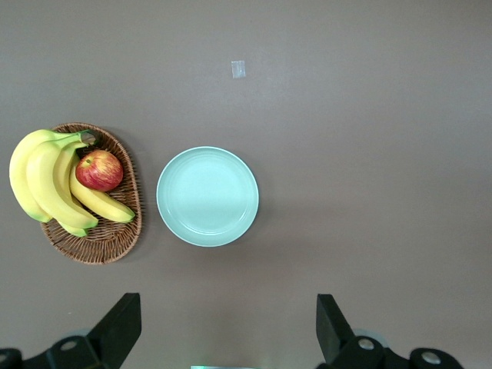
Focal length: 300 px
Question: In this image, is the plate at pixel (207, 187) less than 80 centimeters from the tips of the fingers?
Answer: Yes

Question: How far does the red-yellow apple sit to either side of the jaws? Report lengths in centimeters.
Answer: Left by 25.2 centimeters

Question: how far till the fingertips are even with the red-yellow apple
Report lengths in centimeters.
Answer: 36.5 centimeters

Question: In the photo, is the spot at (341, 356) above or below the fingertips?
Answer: Below

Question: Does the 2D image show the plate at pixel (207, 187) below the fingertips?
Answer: No

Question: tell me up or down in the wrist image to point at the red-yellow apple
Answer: Up

